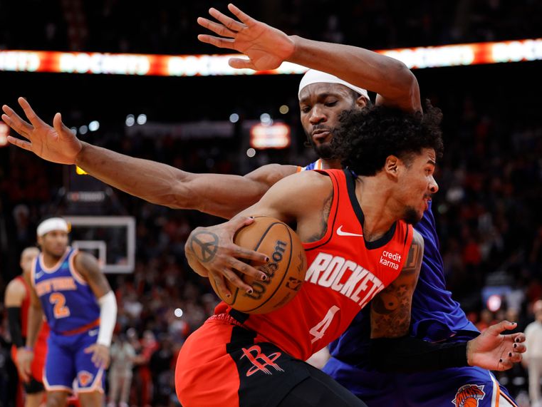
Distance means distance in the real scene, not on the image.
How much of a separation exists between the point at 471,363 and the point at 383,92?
1.25 metres

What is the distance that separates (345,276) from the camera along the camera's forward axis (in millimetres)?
3154

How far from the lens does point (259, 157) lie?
70.8ft

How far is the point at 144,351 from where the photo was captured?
13.6 metres

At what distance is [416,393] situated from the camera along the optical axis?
3.92m

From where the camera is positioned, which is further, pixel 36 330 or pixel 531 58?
pixel 531 58

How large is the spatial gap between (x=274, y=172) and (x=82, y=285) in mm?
4157

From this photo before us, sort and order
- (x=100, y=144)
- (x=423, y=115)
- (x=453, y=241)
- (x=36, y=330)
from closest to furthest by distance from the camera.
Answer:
(x=423, y=115), (x=36, y=330), (x=453, y=241), (x=100, y=144)

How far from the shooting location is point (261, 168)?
4043mm

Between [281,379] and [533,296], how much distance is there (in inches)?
527

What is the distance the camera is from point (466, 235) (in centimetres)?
1754

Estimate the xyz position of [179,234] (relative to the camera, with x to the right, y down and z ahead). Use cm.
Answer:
(-215, 72, 1905)

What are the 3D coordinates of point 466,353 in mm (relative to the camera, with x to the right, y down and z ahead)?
(872, 672, 3616)

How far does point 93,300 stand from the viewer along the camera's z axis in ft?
25.2

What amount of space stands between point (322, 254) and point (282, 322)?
0.31 m

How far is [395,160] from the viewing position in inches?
131

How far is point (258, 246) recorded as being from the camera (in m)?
2.90

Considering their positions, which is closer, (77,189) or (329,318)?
(329,318)

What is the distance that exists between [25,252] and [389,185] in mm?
6467

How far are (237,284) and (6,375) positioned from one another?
1041 cm

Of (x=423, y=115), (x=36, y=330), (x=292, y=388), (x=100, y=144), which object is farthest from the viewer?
(x=100, y=144)

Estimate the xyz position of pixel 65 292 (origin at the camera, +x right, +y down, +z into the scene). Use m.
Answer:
(-1.91, 0.83, 7.53)

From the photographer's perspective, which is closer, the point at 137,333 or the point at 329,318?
the point at 329,318
